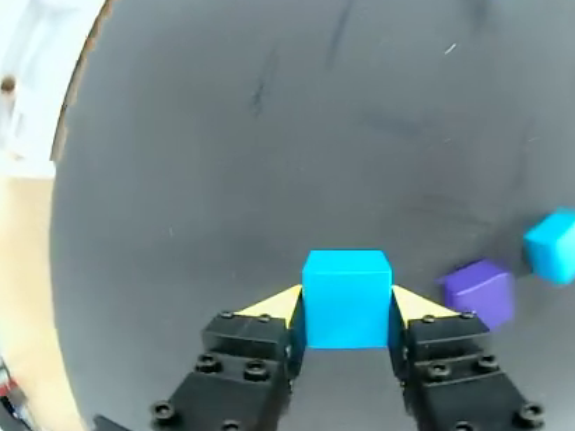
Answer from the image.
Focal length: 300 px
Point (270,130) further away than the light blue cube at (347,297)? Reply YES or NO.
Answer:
YES.
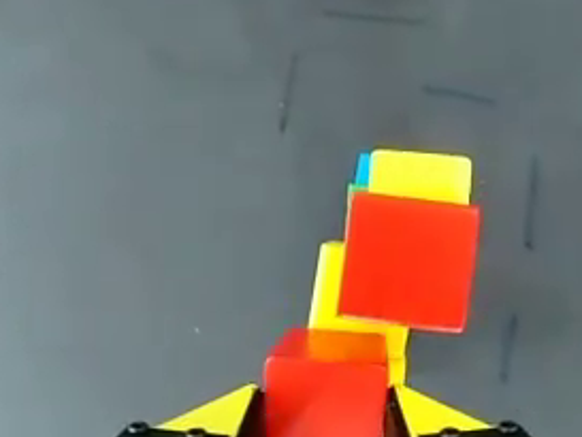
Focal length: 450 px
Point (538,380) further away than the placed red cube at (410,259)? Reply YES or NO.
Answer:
YES.
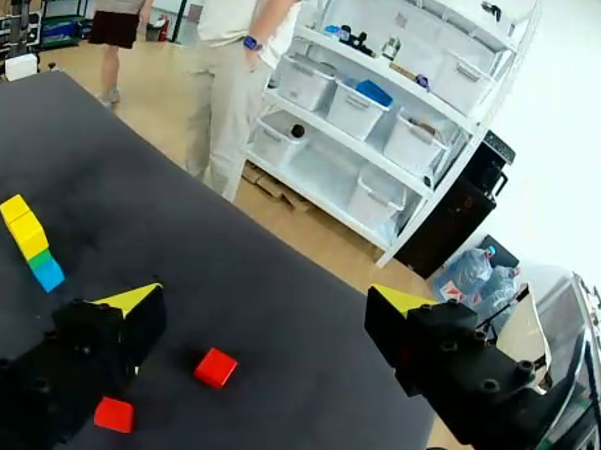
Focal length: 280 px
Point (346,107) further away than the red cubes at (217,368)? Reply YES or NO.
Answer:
YES.
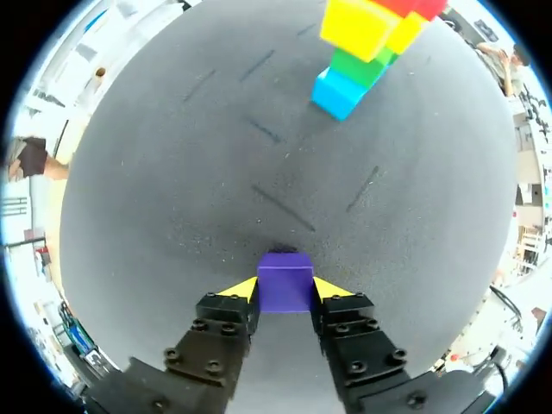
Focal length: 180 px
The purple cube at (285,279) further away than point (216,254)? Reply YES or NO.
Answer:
NO.
